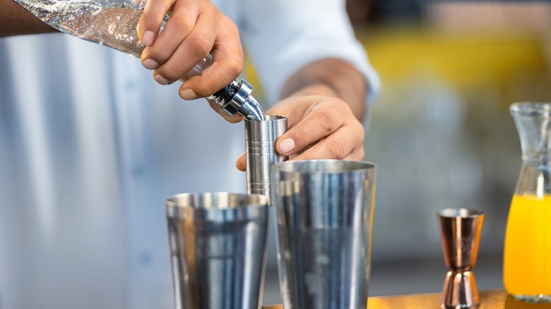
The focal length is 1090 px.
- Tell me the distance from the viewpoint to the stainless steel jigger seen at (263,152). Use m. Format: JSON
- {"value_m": 1.077}
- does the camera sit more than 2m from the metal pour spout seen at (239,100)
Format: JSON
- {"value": false}
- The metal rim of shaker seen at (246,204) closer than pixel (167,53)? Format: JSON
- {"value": true}
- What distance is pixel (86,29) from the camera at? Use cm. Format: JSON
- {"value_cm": 112.3}
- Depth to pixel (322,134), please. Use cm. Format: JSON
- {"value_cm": 119.8}
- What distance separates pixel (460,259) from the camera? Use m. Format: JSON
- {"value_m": 1.153}
